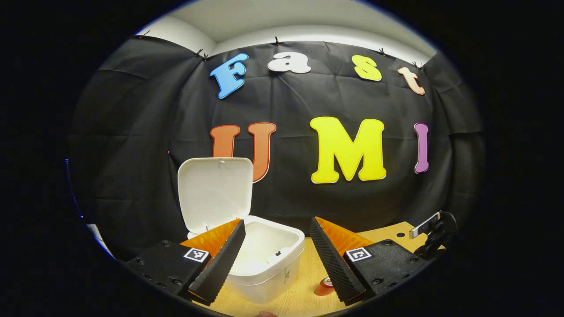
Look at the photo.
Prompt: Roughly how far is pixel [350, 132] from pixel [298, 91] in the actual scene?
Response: 304 mm

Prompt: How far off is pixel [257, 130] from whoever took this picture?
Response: 569 mm

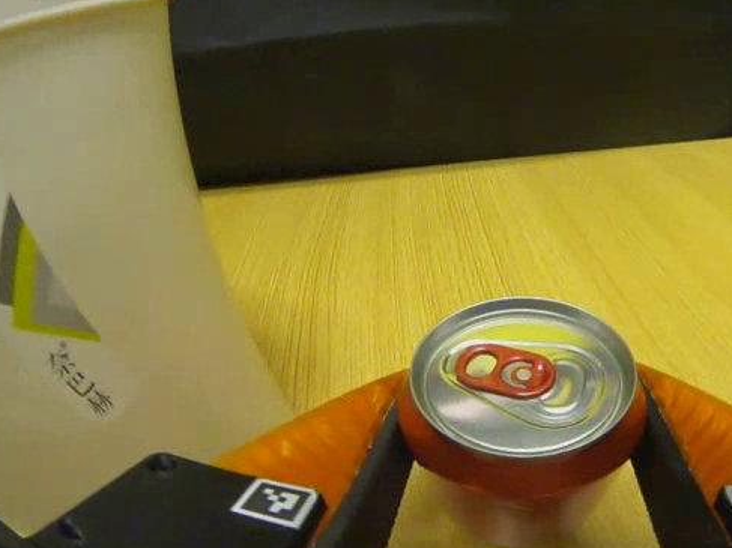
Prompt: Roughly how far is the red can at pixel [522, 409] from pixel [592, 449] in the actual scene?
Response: 21 mm

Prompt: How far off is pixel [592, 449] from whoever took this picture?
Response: 102 mm

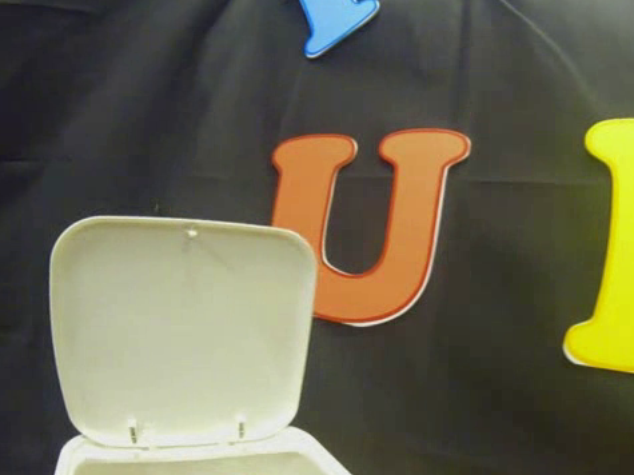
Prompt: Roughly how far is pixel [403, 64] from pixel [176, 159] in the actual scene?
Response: 512 mm

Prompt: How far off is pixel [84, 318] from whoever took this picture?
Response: 277 mm

